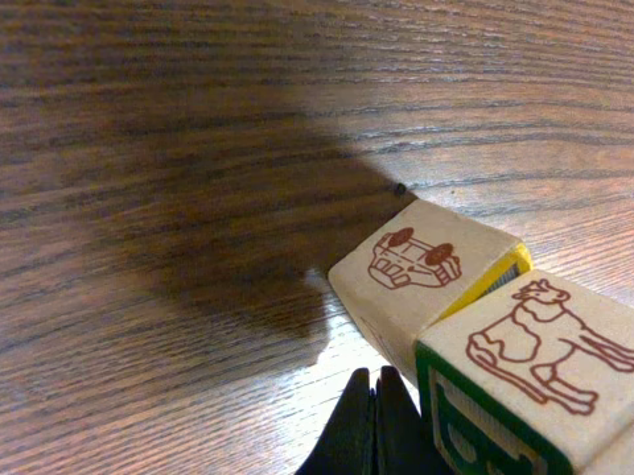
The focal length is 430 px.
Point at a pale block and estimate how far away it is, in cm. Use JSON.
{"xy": [546, 363], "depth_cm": 6.2}
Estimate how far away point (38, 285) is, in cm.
6.5
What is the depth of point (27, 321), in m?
0.066
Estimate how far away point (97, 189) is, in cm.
6.6
